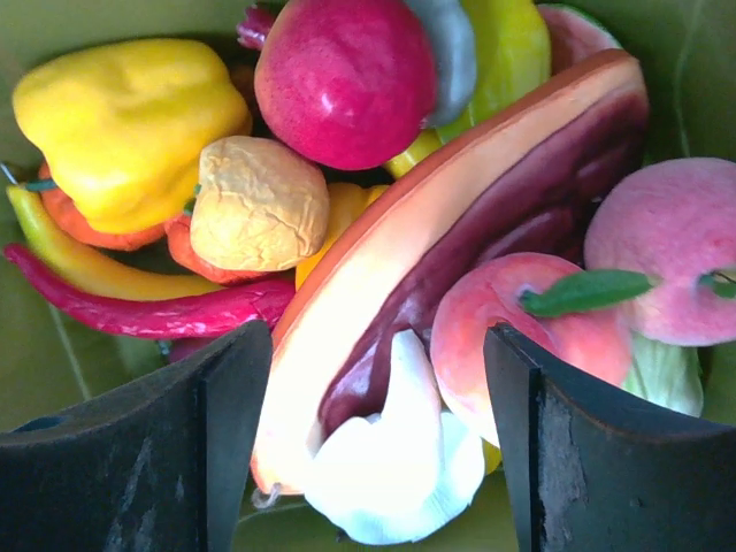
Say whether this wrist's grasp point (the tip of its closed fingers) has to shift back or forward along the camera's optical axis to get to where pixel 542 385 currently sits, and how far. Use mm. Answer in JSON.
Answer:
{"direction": "back", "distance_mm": 57}

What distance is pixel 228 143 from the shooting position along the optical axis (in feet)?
0.68

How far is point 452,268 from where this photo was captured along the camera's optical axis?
21.4 cm

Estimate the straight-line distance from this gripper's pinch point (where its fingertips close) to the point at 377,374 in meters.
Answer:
0.08

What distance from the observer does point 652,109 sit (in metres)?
0.24

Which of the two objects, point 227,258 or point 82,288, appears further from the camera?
point 82,288

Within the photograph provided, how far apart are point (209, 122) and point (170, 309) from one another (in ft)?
0.34

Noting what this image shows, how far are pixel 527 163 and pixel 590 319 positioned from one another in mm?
74

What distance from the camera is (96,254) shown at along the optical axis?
0.29 m

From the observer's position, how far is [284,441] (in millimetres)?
229

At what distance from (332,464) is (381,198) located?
11.6 cm

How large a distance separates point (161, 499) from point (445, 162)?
0.509ft

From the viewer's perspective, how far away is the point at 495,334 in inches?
5.26

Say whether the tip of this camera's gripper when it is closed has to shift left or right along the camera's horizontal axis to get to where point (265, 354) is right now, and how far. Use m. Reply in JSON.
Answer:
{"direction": "left", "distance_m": 0.033}

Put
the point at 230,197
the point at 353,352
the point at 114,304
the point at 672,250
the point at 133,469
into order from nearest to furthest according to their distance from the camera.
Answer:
the point at 133,469 → the point at 672,250 → the point at 230,197 → the point at 353,352 → the point at 114,304

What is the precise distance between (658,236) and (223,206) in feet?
0.53

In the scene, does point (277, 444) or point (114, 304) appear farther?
point (114, 304)

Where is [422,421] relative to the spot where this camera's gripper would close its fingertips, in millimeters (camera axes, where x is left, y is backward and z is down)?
(-19, -48, 40)

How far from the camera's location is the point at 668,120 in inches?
9.39

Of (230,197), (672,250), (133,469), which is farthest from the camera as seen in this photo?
(230,197)

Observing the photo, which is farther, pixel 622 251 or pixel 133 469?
pixel 622 251

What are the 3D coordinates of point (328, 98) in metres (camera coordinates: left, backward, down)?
(0.014, -0.184, -0.065)

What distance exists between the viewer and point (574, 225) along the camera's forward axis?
22.8 centimetres

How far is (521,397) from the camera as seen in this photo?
10.5cm

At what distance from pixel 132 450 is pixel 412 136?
0.16 metres

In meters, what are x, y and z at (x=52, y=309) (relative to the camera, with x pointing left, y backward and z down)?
(0.185, -0.301, 0.020)

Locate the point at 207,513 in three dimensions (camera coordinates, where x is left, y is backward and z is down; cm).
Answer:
(3.3, -10.4, 4.9)
